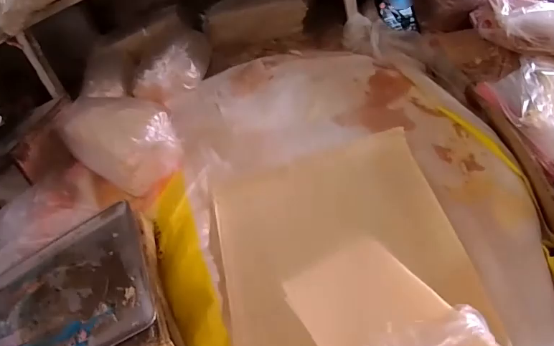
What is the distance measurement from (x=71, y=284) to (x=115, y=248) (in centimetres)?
8.4

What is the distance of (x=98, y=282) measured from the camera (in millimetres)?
555

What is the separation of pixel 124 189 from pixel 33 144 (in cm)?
26.8

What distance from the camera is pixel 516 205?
580 millimetres

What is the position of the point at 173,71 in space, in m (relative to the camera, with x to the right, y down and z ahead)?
(-0.235, -0.234, 0.965)

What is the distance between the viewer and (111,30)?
1328 mm

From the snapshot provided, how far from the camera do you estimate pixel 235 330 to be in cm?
55.9

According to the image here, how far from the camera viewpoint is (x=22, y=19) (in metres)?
0.79

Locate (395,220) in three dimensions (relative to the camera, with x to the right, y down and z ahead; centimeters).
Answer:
(16.2, 6.4, 58.9)

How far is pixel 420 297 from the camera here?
13.97 inches

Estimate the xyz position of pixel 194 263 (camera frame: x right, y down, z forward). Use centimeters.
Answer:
(-12.3, 12.9, 63.4)

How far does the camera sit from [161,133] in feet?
2.49

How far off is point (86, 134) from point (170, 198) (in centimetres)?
20.5

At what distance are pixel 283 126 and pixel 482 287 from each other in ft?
1.49

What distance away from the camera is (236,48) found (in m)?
1.23

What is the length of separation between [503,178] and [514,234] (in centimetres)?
11.3

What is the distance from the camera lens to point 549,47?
669 millimetres
